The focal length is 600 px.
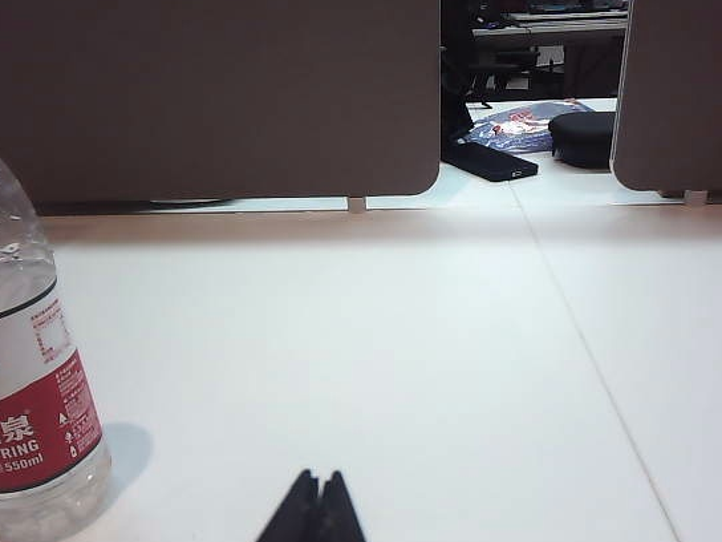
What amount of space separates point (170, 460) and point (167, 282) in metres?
0.254

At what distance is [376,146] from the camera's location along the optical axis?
677 millimetres

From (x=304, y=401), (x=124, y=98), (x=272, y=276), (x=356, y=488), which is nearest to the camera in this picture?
(x=356, y=488)

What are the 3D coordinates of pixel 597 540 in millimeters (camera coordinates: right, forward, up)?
(113, 287, -128)

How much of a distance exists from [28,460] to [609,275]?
1.508 ft

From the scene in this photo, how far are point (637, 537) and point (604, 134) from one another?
0.626 meters

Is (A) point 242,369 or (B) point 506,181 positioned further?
(B) point 506,181

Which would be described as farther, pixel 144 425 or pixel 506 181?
pixel 506 181

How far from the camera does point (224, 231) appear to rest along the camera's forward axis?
2.264ft

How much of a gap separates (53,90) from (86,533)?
543 millimetres

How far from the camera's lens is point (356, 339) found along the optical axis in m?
0.464

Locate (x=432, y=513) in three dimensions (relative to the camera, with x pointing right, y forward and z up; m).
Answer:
(0.036, 0.309, -0.123)

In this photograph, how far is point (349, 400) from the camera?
39.7cm

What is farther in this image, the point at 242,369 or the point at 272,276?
the point at 272,276

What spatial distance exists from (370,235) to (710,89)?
0.388 metres

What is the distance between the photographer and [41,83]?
26.97 inches

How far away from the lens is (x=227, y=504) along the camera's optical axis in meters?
0.324

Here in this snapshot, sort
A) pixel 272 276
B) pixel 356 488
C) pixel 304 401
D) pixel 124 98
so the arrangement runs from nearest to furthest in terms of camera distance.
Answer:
pixel 356 488, pixel 304 401, pixel 272 276, pixel 124 98

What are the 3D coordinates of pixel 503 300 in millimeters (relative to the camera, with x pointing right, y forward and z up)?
(120, 504, -25)

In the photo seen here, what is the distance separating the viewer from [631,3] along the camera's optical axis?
59.4 centimetres

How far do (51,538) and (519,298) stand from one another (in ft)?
1.206

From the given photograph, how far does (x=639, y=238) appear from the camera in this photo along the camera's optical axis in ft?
1.993

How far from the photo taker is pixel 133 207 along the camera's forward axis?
78.7cm
